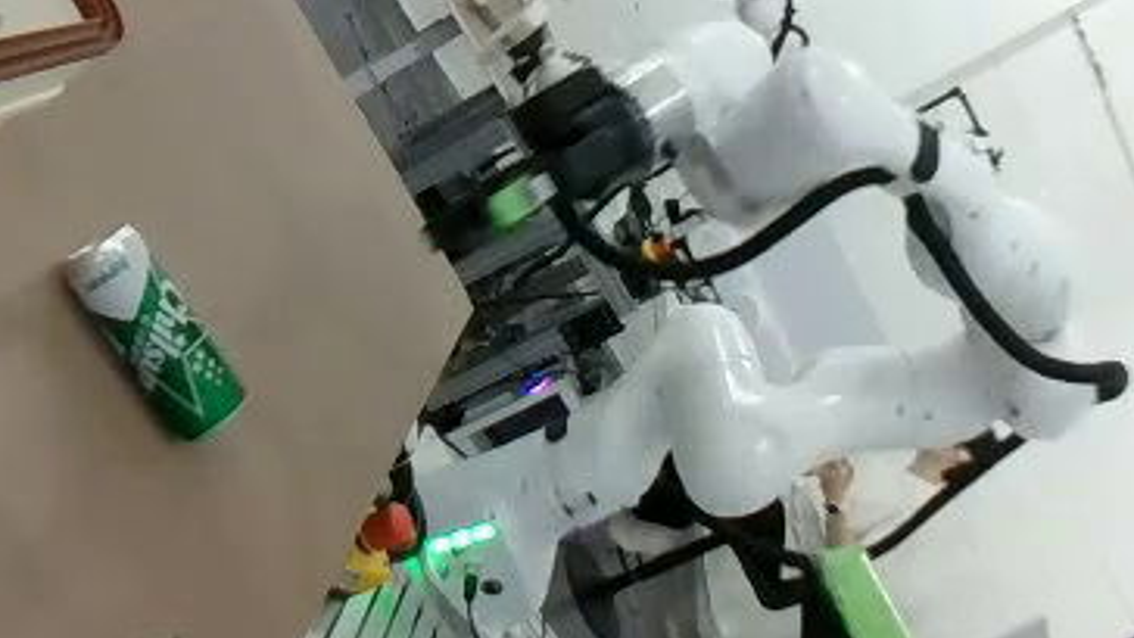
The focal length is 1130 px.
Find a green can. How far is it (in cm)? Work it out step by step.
Position in the image: (141, 309)
Edges: (94, 243), (219, 425)
Apparent size = √((219 - 94)² + (425 - 243)²) = 221 px
True size ≈ 13.5 cm
Depth = focal length · true size / apparent size = 1130 · 13.5 / 221 = 69.0 cm
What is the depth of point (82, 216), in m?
0.71
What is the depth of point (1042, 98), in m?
4.03
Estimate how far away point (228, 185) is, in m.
0.91
